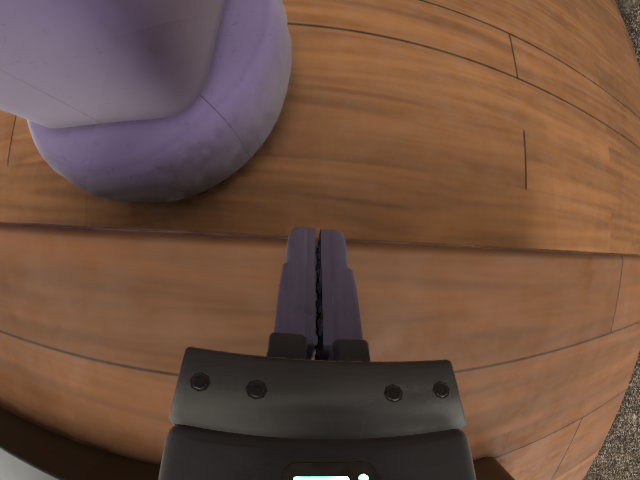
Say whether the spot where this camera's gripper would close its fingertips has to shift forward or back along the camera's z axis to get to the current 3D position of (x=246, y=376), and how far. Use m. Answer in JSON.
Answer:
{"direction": "back", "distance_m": 0.069}

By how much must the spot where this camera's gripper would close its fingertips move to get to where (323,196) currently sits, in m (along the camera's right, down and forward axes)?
(0.008, -0.075, 0.375)

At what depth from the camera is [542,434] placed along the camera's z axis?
0.26m

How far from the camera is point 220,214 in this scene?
48.6 centimetres

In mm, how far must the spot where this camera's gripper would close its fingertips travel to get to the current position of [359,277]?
90

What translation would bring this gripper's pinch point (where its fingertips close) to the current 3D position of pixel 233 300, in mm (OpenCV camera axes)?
(-59, 41, 71)

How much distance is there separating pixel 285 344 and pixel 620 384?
61.4 centimetres

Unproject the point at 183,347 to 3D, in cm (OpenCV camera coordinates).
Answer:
(-10.2, 8.0, 19.9)

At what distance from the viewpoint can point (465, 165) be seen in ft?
1.76

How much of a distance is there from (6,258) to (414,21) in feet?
2.53

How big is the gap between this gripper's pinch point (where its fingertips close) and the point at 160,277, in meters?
0.13

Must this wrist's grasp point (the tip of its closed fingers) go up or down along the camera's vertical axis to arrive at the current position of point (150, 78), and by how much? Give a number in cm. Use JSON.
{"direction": "up", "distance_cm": 13.3}

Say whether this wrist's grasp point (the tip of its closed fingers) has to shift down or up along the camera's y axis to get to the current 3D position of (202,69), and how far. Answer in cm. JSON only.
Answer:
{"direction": "up", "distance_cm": 17.8}

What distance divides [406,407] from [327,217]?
1.493 ft

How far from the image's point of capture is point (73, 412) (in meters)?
0.19

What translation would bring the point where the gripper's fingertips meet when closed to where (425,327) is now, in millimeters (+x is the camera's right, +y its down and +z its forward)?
(86, 68, 91)

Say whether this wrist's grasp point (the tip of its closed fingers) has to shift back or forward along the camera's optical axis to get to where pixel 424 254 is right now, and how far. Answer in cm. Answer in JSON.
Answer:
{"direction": "forward", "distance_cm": 8.7}

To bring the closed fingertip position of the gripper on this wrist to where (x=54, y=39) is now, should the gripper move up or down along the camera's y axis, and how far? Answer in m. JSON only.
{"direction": "up", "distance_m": 0.122}

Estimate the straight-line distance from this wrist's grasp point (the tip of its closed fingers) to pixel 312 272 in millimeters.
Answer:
28

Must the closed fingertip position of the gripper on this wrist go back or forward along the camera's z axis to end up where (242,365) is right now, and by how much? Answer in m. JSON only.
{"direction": "back", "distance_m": 0.067}
